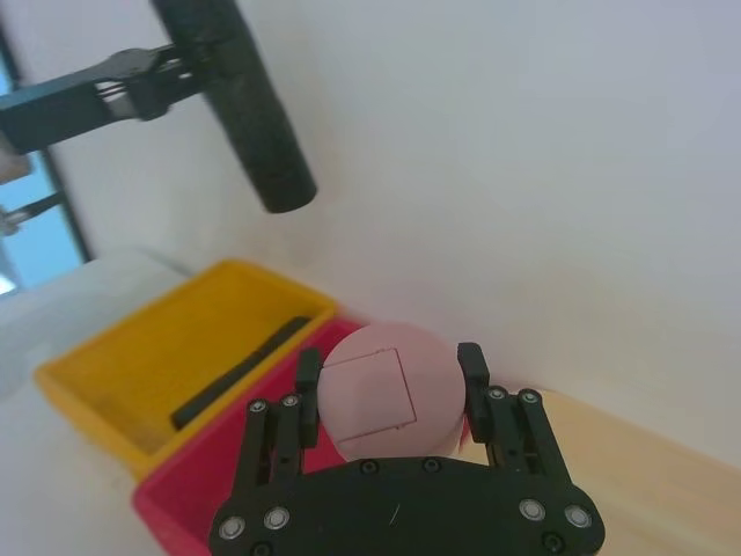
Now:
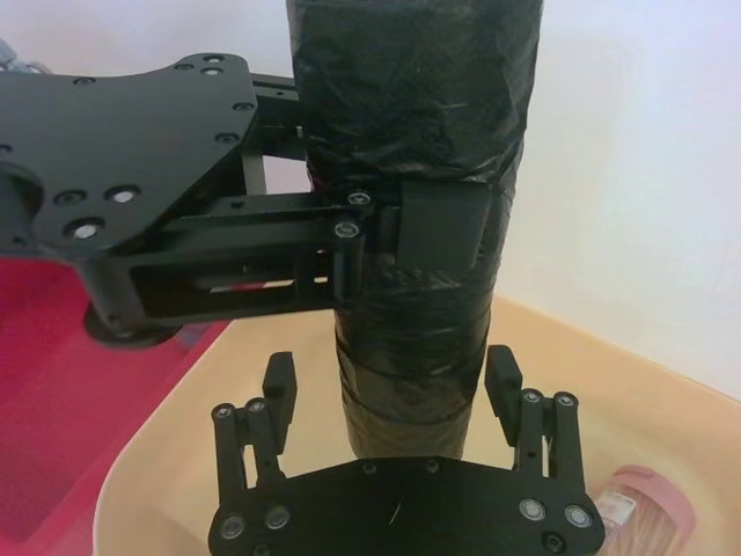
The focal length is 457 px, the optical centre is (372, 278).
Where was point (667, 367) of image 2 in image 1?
out of view
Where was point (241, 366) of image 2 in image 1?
hidden
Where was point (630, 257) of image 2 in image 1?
out of view
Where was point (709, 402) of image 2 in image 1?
out of view
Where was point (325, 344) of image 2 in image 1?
hidden
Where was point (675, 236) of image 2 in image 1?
out of view
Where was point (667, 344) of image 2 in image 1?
out of view
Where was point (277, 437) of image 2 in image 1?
on the gripper
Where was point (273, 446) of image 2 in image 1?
on the gripper
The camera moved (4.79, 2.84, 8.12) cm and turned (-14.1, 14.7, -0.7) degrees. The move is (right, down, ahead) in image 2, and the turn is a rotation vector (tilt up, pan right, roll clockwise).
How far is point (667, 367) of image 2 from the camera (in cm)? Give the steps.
Same point in image 1: out of view, so can't triangulate
Depth ~ 29.7 cm
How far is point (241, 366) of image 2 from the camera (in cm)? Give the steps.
Same point in image 1: hidden, so can't triangulate
Depth ~ 30.1 cm
